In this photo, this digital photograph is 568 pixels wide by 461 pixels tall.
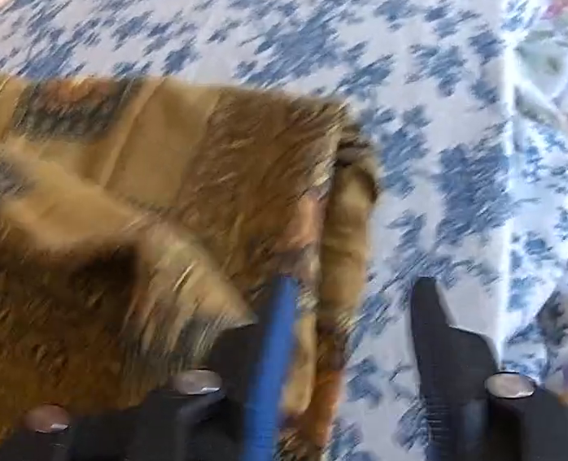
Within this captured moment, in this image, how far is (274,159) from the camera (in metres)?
0.242

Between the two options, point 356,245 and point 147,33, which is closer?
point 356,245

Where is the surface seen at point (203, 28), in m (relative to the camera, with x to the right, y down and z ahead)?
(-0.070, -0.164, 0.386)

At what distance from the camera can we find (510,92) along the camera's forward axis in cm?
28.6

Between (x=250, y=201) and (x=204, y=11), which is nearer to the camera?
(x=250, y=201)

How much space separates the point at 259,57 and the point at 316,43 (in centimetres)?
4.3

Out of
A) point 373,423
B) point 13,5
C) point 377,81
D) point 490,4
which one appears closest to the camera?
point 373,423

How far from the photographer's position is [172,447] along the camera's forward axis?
0.068 m

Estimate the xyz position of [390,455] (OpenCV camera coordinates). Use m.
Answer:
(0.037, 0.086, 0.173)

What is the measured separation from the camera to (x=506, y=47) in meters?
0.315

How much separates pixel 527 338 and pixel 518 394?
1.172 feet

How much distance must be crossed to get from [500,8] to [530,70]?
432 millimetres

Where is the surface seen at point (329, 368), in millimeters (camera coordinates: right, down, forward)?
(17, 55, 192)

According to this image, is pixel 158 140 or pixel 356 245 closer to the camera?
pixel 356 245

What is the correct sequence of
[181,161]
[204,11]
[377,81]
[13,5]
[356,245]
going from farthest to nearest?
[13,5] > [204,11] > [377,81] > [181,161] > [356,245]

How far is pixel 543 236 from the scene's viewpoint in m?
0.436

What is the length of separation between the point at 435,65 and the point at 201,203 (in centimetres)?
18.4

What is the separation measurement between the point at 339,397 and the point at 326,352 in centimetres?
1.9

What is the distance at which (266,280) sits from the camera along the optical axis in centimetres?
21.5

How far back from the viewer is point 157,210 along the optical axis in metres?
0.249

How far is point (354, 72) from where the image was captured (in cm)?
31.9

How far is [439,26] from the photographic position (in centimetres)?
34.0

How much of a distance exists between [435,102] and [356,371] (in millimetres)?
175
